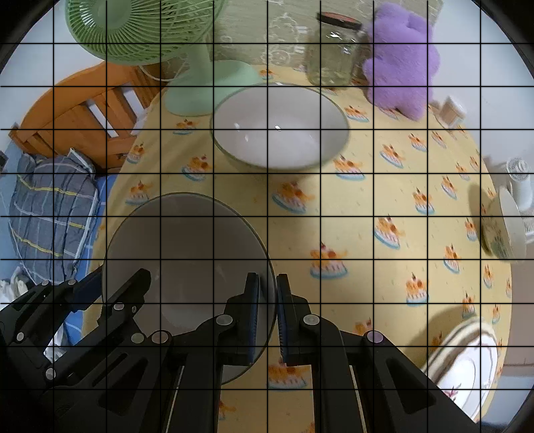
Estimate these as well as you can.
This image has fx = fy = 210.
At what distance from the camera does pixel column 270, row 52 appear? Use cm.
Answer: 29.6 centimeters
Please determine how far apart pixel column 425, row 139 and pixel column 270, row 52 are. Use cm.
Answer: 33.2 centimeters
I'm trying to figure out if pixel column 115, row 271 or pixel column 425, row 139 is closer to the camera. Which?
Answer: pixel column 115, row 271
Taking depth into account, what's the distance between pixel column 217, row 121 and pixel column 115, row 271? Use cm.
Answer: 15.2 centimeters
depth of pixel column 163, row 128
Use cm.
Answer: 25.5 centimeters
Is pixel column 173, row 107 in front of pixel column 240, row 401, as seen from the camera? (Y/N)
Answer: N
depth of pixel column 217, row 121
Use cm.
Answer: 16.7 centimeters
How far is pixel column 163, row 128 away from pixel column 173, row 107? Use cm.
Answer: 4.6 centimeters
